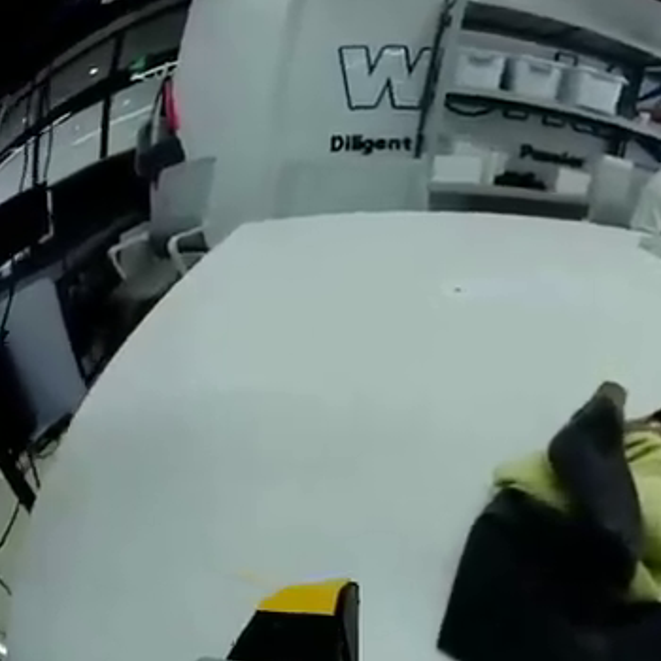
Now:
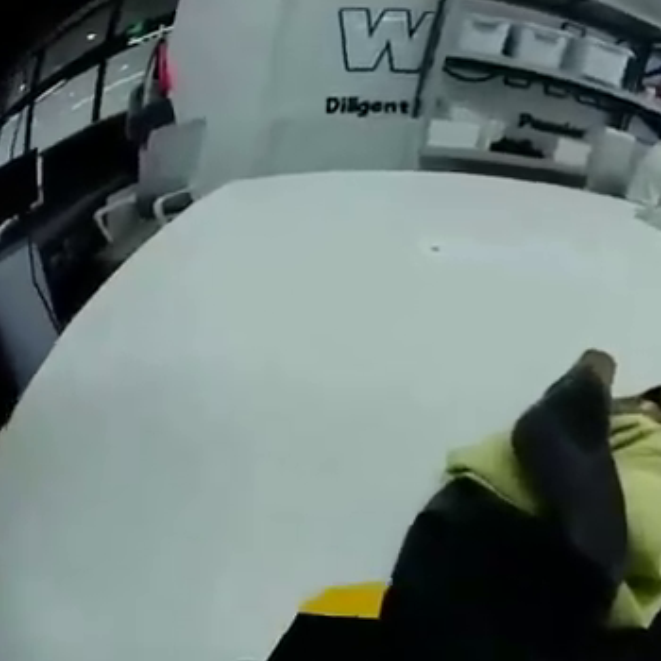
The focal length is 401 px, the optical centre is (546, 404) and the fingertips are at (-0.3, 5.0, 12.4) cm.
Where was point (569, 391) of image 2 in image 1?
[591, 416]
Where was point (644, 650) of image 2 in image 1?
[659, 620]
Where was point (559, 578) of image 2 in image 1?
[590, 561]
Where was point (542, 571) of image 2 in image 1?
[577, 556]
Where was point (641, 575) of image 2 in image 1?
[654, 558]
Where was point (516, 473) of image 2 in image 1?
[553, 482]
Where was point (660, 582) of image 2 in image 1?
out of view
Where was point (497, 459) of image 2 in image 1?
[537, 472]
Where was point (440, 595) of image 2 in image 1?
[498, 579]
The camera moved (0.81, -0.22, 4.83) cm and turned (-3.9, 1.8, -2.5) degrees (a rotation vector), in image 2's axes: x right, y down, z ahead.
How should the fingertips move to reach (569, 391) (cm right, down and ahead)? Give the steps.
Match in image 1: (591, 416)
Lens distortion: small
Corrected for the turn = (591, 416) rotated by (3.9, -1.8, 2.5) degrees = (578, 390)
Parallax in x = 578 - 569 = 9 px, too small to triangulate
Depth by eye ~ 17.6 cm
Right of the camera = (x - centre x) * depth / focal length = (569 - 546) * 17.6 / 401 = 1.0 cm
Down from the camera = (y - centre y) * depth / focal length = (391 - 404) * 17.6 / 401 = -0.6 cm
From the fingertips = (right, down, depth) - fingertips = (1.0, -0.6, 17.6) - (-0.3, 5.0, 12.4) = (1.3, -5.6, 5.2) cm
Would closing now pinch that exact spot? no
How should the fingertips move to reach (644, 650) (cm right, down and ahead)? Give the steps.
Match in image 1: (659, 620)
Lens distortion: too large to triangulate
Depth by eye ~ 15.5 cm
Right of the camera ~ 4.5 cm
Down from the camera ~ 11.3 cm
From the fingertips = (right, down, depth) - fingertips = (4.5, 11.3, 15.5) - (-0.3, 5.0, 12.4) = (4.8, 6.3, 3.1) cm
Would closing now pinch that exact spot? no
